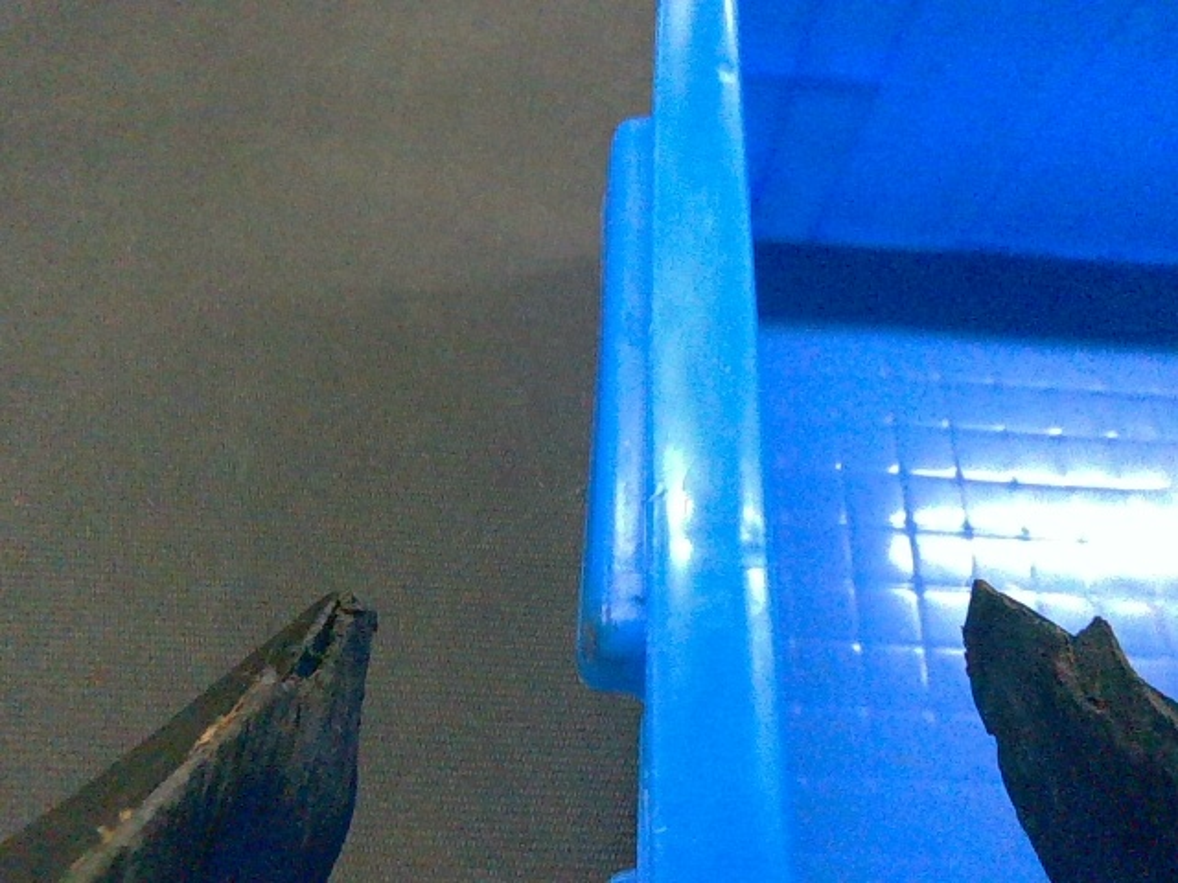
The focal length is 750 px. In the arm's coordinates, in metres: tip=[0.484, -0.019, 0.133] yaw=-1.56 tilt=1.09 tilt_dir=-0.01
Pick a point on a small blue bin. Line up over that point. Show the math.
Small blue bin: pixel (889, 378)
Going straight down, the gripper lands at: (673, 627)
Error right in the picture ≈ 0.110 m
Error up in the picture ≈ 0.150 m
Picture right, in the arm's axes = (cos(yaw), sin(yaw)) = (cos(-1.56), sin(-1.56)) = (0.011, -1.000)
Picture up, in the arm's axes = (-sin(yaw), cos(yaw)) = (1.000, 0.011)
Move = error right × picture right + error up × picture up = 0.110 × (0.011, -1.000) + 0.150 × (1.000, 0.011) = (0.151, -0.108) m
Target = tip + move = (0.484, -0.019) + (0.151, -0.108) = (0.635, -0.127) m
Distance to move = √(0.151² + (-0.108)²) = 0.186 m
Already lined up (within 0.02 m)? 0.186 ≥ 0.02, so no
